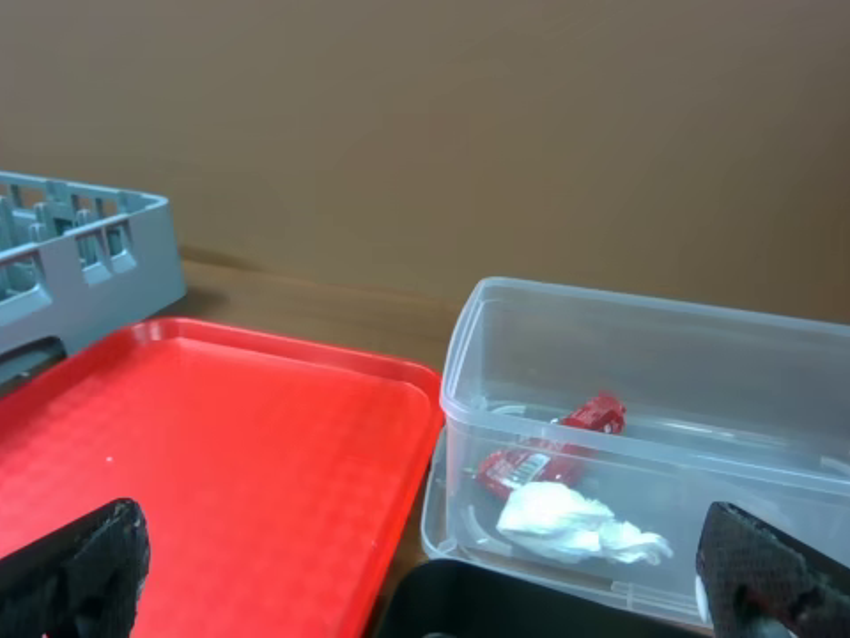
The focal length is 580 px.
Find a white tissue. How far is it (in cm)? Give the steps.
Position in the image: (556, 521)
Edge pixels: (508, 499), (639, 561)
Size in the image = √((639 - 508)² + (561 - 499)²) = 145 px
Actual size ≈ 7.2 cm
Depth = focal length × actual size / size in the image = 580 × 7.2 / 145 = 28.8 cm
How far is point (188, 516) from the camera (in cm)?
33.2
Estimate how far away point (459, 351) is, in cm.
32.4
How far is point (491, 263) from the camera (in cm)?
61.8
